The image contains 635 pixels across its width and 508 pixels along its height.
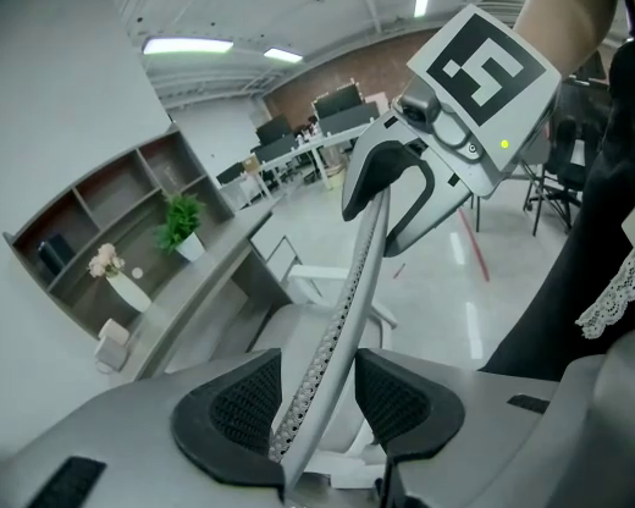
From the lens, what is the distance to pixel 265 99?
4549 mm

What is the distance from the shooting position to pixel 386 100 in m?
1.84

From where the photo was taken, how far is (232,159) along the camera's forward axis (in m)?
4.04

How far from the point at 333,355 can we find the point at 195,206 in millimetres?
863

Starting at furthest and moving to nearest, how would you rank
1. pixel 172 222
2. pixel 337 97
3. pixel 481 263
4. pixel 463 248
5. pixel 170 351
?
pixel 337 97
pixel 463 248
pixel 481 263
pixel 172 222
pixel 170 351

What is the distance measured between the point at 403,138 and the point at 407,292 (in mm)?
1051

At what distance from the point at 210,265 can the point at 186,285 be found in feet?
0.39

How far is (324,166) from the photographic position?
2921mm

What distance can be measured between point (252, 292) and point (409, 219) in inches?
42.18

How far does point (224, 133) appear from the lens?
3824 mm

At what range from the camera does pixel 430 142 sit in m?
0.11

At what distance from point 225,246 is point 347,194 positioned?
65.3 cm

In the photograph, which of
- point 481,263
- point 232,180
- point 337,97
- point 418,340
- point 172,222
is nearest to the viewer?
point 172,222

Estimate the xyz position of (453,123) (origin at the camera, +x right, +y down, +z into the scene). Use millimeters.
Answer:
(88, -85, 90)

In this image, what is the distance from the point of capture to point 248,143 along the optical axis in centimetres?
442.7

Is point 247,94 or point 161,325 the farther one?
point 247,94

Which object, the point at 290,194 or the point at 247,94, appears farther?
the point at 247,94

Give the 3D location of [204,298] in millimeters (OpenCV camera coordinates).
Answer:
(-378, 148, 547)

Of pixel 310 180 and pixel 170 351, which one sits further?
pixel 310 180

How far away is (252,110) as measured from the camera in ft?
14.78

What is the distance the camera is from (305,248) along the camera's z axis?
187.5 cm

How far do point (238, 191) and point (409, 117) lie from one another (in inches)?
183.71

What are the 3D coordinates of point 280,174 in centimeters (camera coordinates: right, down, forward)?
(-84.3, -183.7, 399.3)
